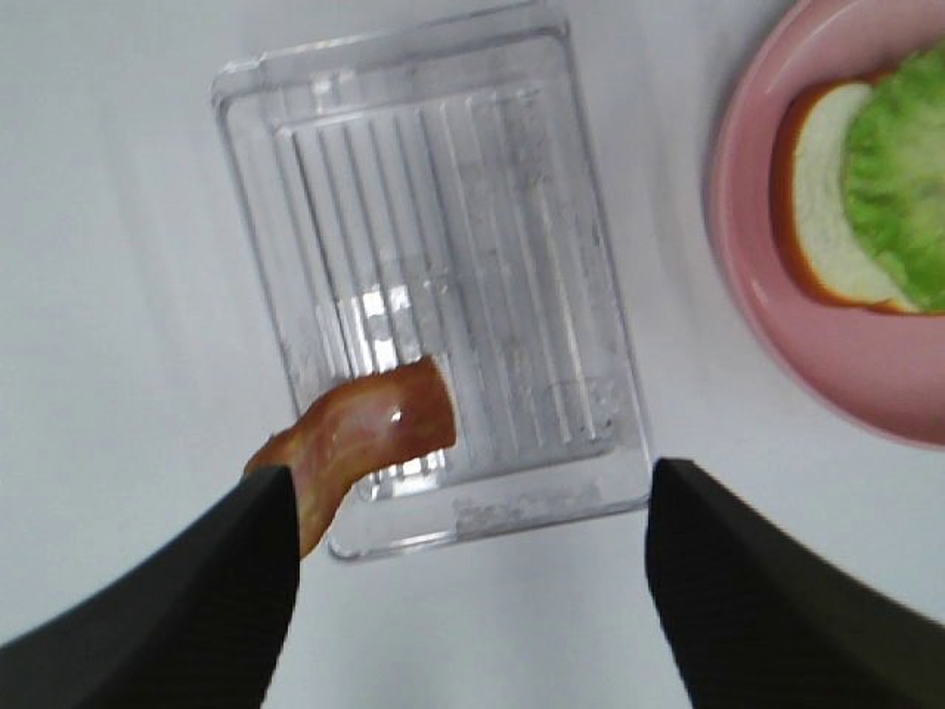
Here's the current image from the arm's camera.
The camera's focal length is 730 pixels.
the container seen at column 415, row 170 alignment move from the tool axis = Left 2.0 cm, up 2.2 cm.
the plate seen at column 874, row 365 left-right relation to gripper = Right.
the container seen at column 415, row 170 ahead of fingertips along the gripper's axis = 21.7 cm.
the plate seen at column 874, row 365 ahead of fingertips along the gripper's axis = 18.6 cm.
